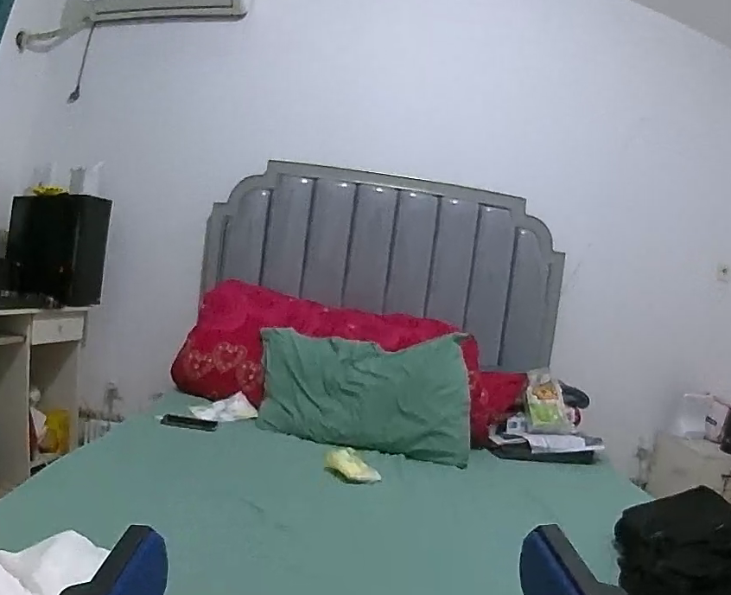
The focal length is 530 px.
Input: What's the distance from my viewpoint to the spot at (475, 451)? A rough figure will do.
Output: About 153 cm
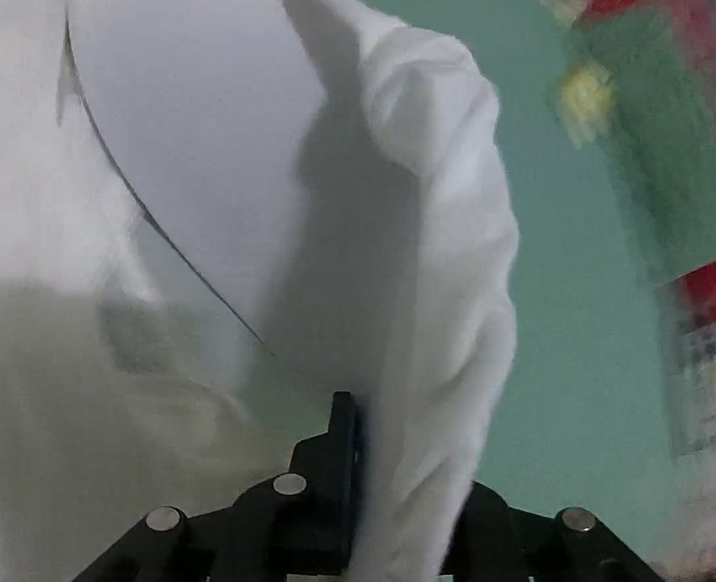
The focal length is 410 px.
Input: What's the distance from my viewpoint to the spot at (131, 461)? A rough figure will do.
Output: About 12 cm
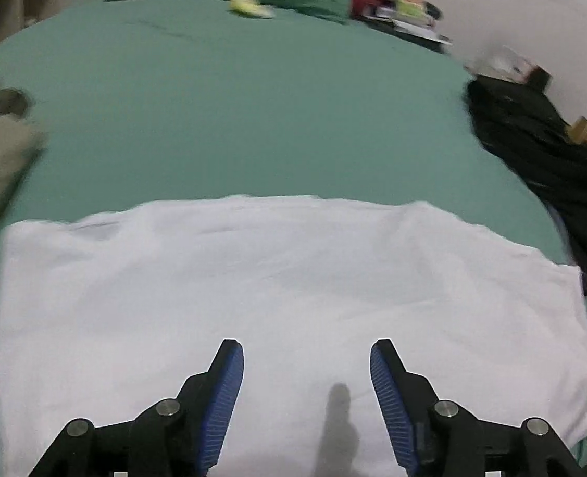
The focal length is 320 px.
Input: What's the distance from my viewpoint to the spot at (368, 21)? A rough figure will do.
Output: About 104 cm
